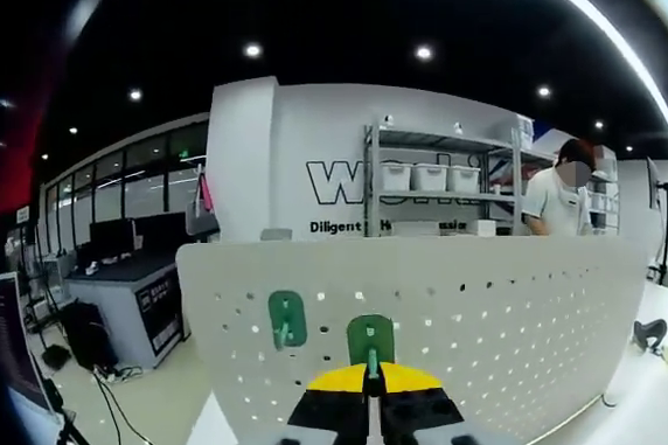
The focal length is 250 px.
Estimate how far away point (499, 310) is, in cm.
18.6
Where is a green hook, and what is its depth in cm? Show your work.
Position in the image: (370, 342)
Opposite edges: (349, 347), (392, 342)
Size in the image = √((392 − 349)² + (347 − 342)²) = 43 px
True size ≈ 2.3 cm
Distance = focal length × true size / size in the image = 250 × 2.3 / 43 = 13.4 cm
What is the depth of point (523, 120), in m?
2.166
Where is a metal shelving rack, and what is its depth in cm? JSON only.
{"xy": [444, 195], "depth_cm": 207.0}
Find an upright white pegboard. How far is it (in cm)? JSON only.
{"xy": [502, 313], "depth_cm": 18.7}
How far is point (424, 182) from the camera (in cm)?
205.7
